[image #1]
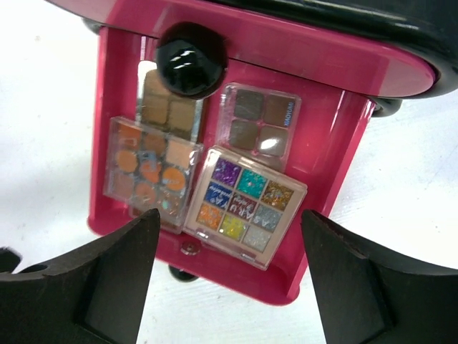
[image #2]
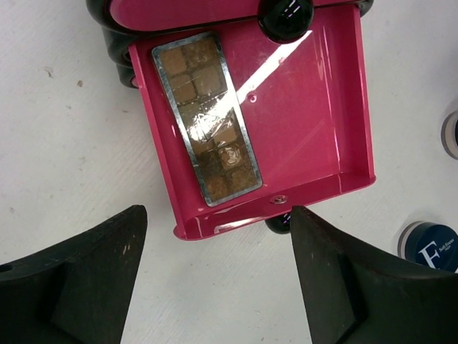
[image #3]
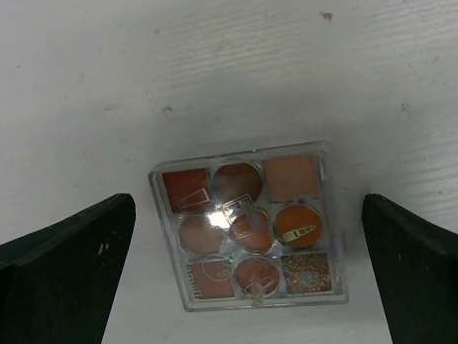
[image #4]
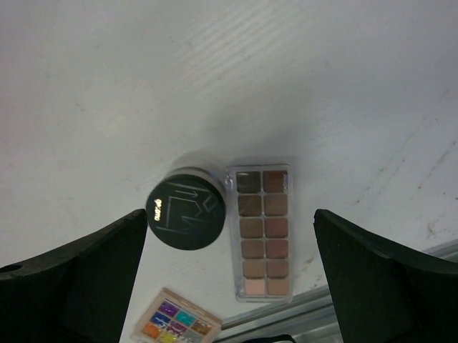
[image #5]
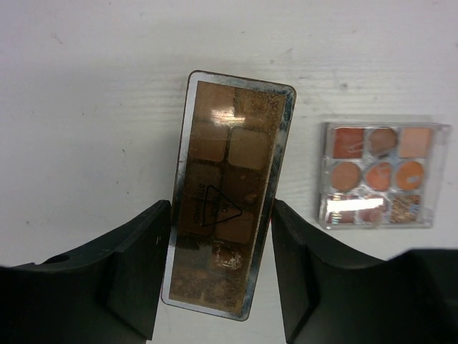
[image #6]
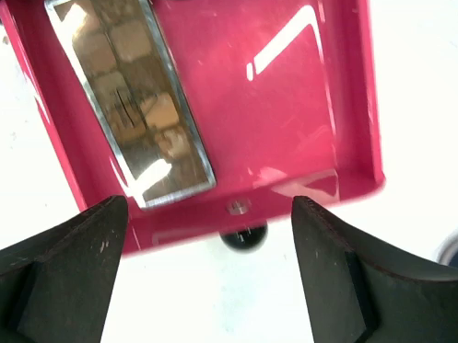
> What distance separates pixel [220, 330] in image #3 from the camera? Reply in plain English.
7.2 in or so.
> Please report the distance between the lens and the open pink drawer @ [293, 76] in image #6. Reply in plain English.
It's about 8.3 in away.
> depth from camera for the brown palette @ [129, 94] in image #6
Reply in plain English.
The depth is 7.8 in.
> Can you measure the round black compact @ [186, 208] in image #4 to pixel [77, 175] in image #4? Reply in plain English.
It comes to 4.1 in.
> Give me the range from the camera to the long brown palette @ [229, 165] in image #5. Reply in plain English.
Depth: 5.4 in.
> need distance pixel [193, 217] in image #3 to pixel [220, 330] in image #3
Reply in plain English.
Just about 2.4 in.
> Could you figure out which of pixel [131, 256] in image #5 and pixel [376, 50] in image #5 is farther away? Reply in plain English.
The more distant is pixel [376, 50] in image #5.
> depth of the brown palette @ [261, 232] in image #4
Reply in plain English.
I'd estimate 9.4 in.
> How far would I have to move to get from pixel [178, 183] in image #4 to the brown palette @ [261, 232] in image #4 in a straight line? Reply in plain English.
3.3 in or so.
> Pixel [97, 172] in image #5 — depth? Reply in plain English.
Somewhere near 6.5 in.
